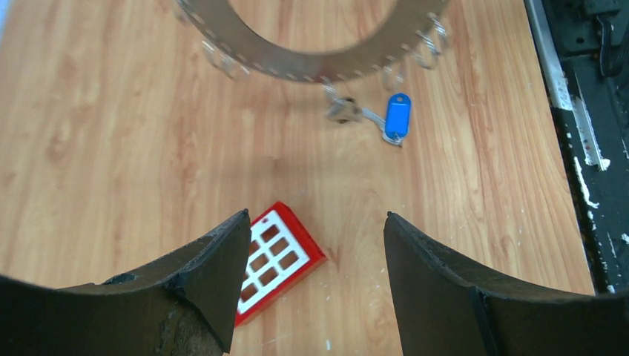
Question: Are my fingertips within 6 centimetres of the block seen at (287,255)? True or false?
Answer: false

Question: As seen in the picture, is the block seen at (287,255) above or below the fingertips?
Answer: below

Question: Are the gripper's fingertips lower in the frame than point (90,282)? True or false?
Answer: false

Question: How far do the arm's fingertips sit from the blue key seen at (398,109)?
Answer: 202 millimetres

